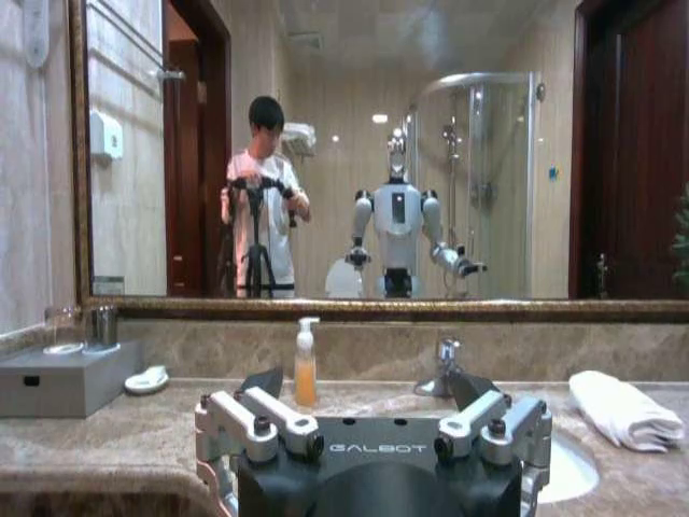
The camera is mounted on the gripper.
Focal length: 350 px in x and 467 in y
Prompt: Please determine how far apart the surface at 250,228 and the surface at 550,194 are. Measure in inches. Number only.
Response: 76.0

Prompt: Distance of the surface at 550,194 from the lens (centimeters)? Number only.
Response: 229.0

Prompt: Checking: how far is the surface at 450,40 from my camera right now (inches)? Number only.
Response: 114.0

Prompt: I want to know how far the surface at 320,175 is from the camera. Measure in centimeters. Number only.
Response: 307.1

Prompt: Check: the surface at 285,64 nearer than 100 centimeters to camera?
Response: No

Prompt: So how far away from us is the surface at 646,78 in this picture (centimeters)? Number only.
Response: 165.3

